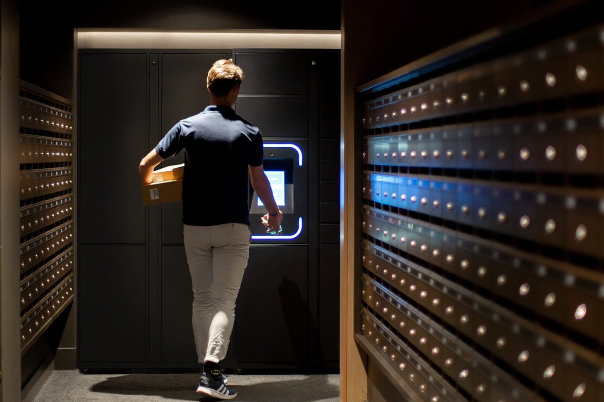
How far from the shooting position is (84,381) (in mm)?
5041

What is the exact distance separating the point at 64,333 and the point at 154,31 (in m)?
2.08

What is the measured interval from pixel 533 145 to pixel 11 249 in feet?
7.84

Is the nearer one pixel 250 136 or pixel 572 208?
pixel 572 208

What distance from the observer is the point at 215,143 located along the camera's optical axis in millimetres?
4378

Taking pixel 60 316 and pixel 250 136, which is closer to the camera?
pixel 250 136

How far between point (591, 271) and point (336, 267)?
12.2ft

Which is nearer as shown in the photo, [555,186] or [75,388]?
[555,186]

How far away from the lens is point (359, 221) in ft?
13.0

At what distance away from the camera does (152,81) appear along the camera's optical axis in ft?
16.9

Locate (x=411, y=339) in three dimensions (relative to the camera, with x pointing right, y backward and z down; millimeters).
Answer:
(384, -2914, 485)

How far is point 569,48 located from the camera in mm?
1566

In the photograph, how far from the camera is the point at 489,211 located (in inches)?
80.8

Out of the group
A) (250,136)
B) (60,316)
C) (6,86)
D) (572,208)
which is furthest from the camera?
(60,316)

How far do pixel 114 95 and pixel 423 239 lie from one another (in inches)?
118

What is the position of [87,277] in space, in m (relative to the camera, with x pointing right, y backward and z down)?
(-1.35, -5.22, 0.48)

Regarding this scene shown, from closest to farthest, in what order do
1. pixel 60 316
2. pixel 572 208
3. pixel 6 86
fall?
pixel 572 208 → pixel 6 86 → pixel 60 316

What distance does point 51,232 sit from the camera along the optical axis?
15.4 ft

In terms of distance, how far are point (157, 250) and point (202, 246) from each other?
33.7 inches

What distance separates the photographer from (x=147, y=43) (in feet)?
19.0

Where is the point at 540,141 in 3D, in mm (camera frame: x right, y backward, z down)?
(494, -1713, -123)

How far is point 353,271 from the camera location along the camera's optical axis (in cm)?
402

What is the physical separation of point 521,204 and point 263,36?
4.15 m
